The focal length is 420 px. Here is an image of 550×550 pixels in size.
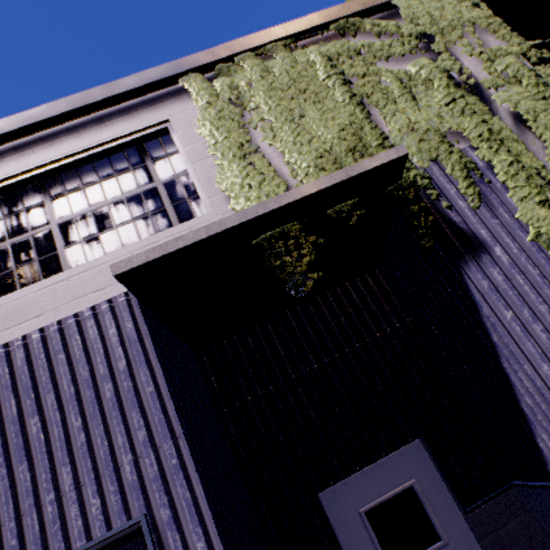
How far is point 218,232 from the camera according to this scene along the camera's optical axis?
3.90 m

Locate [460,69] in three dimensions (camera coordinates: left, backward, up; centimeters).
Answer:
(-222, -483, 243)

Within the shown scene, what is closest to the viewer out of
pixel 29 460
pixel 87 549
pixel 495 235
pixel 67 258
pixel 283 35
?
pixel 87 549

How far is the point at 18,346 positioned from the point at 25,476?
1.18 metres

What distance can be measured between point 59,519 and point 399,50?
6.17m

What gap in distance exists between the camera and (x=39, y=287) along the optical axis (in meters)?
4.42

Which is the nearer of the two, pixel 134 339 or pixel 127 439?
pixel 127 439

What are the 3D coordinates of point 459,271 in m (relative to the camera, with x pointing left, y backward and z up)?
(-1.87, -4.04, 0.03)

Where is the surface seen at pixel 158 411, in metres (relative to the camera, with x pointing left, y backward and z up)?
(1.00, -3.73, -1.19)

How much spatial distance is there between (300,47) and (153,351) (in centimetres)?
428

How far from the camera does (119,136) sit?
17.2 feet

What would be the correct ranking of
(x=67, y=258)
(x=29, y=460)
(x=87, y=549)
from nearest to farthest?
(x=87, y=549) < (x=29, y=460) < (x=67, y=258)

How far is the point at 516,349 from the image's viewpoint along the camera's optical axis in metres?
3.61

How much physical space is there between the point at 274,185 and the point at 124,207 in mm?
1749

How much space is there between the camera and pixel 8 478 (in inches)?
143

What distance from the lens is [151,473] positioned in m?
3.51

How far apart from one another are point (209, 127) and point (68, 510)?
13.2 ft

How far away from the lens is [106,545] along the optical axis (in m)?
3.46

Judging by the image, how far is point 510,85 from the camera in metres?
4.69

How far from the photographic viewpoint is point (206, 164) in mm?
4901

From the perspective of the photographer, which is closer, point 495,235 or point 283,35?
point 495,235

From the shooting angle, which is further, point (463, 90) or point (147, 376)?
point (463, 90)

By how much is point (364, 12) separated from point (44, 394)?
5.94m
